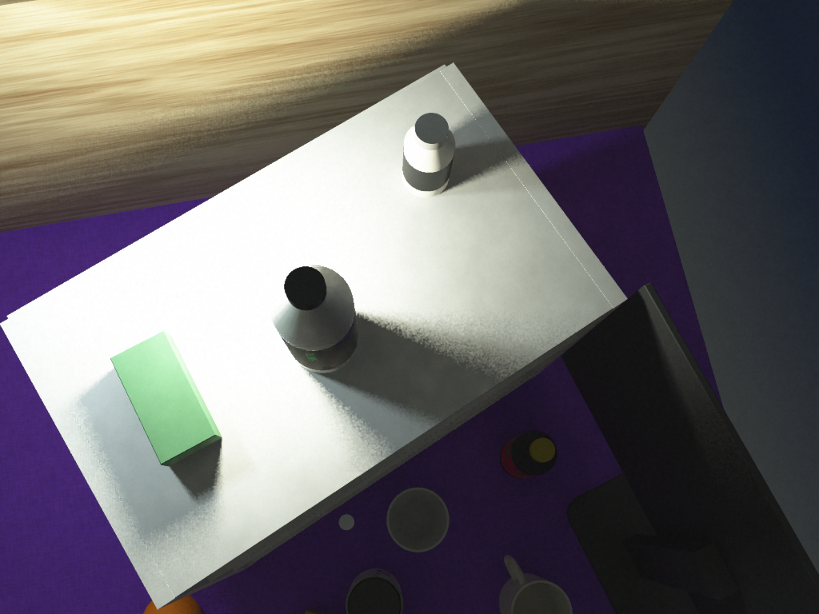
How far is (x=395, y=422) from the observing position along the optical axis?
0.73 metres

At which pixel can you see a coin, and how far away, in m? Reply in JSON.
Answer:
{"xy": [346, 522], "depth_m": 1.133}

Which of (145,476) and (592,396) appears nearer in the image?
(145,476)

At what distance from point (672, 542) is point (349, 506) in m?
0.44

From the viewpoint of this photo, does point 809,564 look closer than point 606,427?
Yes

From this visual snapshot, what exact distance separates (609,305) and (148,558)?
48.3cm

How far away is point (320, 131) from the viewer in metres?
1.11

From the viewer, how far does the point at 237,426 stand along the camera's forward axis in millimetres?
725

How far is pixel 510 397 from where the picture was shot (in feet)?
3.89

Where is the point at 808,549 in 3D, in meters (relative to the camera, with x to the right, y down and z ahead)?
(0.899, 0.547, 1.783)

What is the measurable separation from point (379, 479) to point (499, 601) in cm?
23.9

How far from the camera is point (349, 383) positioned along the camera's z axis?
738mm

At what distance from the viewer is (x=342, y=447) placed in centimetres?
72.4

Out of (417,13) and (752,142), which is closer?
(417,13)

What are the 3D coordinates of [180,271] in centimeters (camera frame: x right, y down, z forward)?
(-22.0, -3.4, 75.9)

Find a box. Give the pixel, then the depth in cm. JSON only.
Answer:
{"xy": [165, 398], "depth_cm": 70.1}

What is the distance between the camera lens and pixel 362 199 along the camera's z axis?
30.83 inches

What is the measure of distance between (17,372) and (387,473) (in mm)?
568

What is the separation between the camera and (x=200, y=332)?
0.74 meters
